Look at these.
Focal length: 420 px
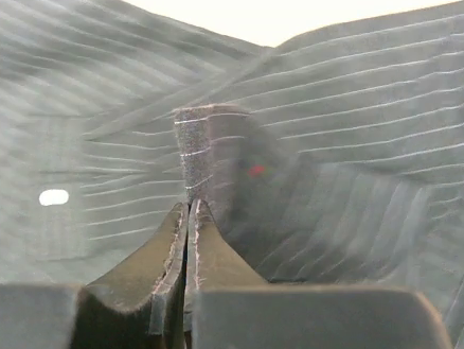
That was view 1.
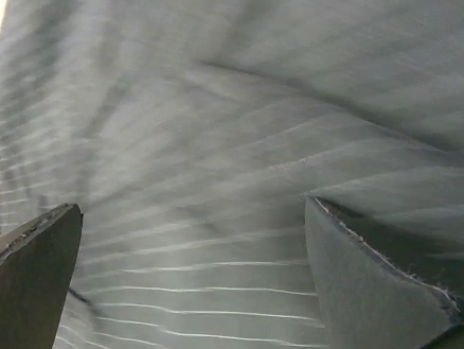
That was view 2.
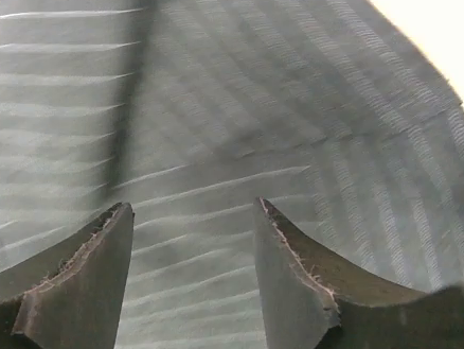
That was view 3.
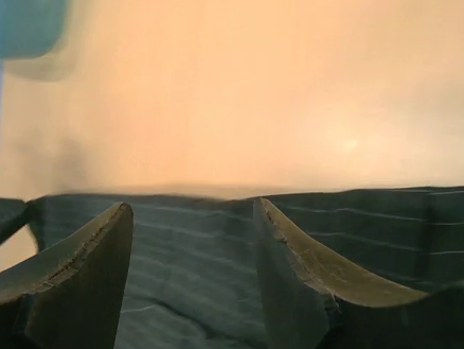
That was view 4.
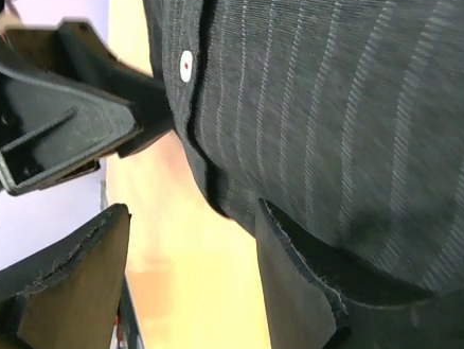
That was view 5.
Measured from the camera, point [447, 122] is 3.4 inches away.
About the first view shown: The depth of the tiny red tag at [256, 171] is 11.3 inches.
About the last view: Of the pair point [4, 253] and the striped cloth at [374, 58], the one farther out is point [4, 253].
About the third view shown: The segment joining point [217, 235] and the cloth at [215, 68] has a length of 2.8 inches.
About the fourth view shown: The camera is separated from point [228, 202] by 9.8 inches.
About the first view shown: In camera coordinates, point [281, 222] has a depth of 11.5 inches.
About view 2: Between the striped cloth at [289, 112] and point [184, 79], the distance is 2.8 inches.
